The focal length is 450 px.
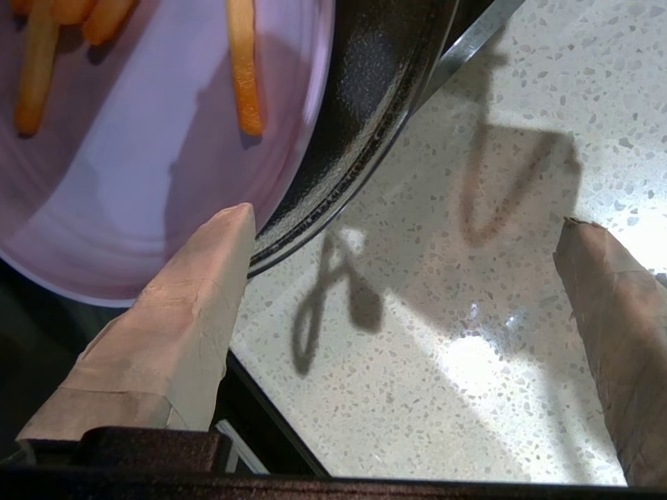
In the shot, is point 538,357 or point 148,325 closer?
point 148,325

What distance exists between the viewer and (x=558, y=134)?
18.1cm

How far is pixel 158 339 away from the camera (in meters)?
0.083

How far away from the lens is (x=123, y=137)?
0.188 meters

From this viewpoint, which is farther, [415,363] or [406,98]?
[415,363]

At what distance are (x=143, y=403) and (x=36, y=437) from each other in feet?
0.048

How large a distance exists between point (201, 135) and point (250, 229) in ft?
0.228

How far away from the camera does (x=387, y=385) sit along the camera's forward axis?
250 millimetres

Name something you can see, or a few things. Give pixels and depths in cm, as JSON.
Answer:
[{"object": "plate", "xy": [121, 167], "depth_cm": 19.0}, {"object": "dark turntable", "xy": [365, 105], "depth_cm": 14.5}]

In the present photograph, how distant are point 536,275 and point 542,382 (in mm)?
56

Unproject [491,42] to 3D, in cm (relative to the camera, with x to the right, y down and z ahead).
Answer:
(6.6, -8.7, 18.2)

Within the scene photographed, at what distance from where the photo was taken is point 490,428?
0.230m

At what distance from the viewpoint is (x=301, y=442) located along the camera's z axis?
28.6 cm

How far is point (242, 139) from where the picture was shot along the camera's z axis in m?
0.167

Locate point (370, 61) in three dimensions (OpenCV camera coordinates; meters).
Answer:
(0.012, -0.060, 0.142)

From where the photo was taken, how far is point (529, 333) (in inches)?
8.19

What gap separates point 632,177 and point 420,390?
148mm

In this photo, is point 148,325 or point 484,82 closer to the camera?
point 148,325
